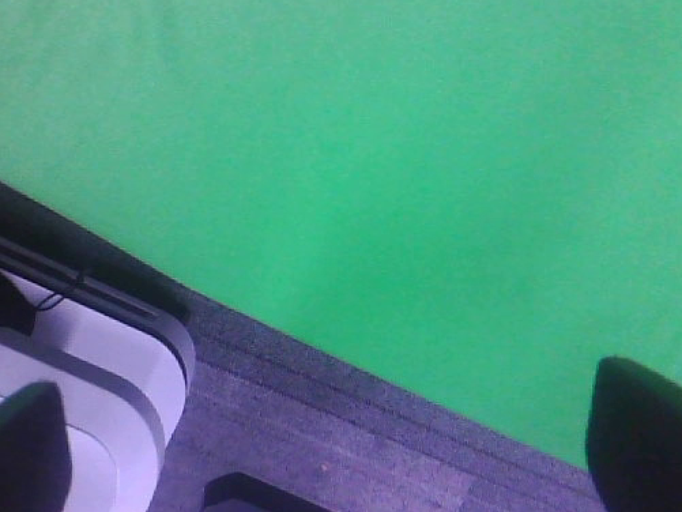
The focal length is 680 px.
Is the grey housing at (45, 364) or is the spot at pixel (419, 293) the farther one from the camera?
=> The grey housing at (45, 364).
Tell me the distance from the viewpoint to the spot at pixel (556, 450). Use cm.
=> 34 cm.
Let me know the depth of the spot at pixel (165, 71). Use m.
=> 0.30 m.
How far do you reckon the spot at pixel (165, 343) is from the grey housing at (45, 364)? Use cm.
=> 30 cm.
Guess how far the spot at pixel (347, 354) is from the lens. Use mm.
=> 321 mm.
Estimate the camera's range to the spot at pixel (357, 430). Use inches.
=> 46 in.
